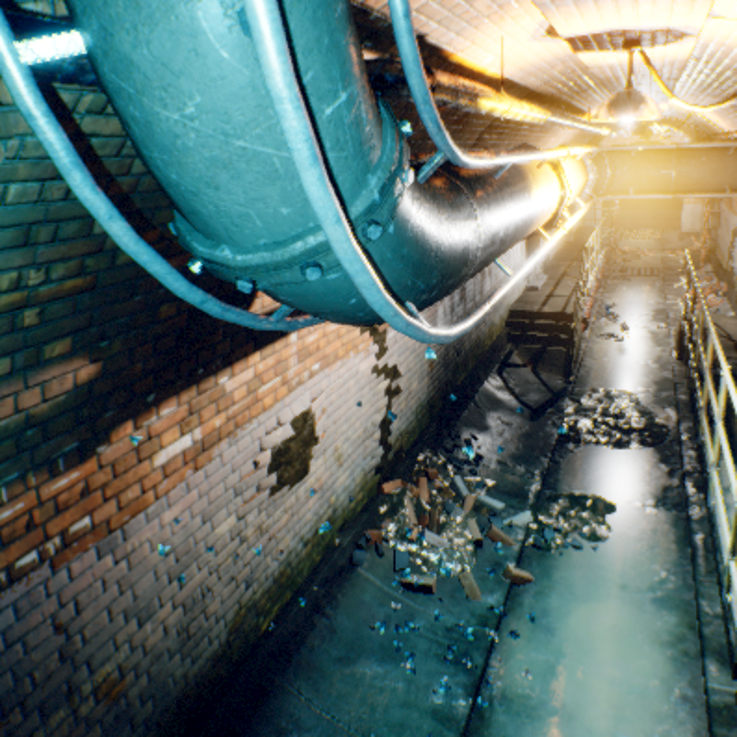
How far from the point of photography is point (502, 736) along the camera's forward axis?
14.6ft

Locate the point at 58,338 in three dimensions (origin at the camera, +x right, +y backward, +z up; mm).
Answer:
(-1279, -2631, 139)

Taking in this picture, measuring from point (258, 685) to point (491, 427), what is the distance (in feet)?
15.9

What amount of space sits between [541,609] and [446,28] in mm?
4894

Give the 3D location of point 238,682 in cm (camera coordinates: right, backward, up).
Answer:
(-84, -427, -207)

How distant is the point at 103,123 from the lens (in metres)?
2.07

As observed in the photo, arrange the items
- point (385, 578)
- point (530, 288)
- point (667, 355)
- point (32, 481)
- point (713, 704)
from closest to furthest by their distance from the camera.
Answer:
point (32, 481) → point (713, 704) → point (385, 578) → point (667, 355) → point (530, 288)

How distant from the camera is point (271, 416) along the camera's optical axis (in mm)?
4404

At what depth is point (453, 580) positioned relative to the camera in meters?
5.77

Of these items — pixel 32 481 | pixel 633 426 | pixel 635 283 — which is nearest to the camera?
pixel 32 481

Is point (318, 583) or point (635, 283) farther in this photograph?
point (635, 283)

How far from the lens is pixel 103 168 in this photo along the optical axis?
2.26m

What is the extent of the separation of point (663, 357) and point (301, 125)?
39.3ft

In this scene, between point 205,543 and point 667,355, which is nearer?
point 205,543

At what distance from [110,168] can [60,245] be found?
1.18 ft

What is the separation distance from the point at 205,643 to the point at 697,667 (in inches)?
150

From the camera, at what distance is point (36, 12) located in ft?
5.49

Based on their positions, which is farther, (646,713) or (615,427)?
(615,427)

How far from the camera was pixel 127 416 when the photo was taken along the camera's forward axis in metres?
3.16

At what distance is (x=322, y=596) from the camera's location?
17.2 ft

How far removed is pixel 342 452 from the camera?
18.1ft

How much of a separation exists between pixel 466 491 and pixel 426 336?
5.64 metres

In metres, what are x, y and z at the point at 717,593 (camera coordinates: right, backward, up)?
(3.19, -5.30, -2.03)
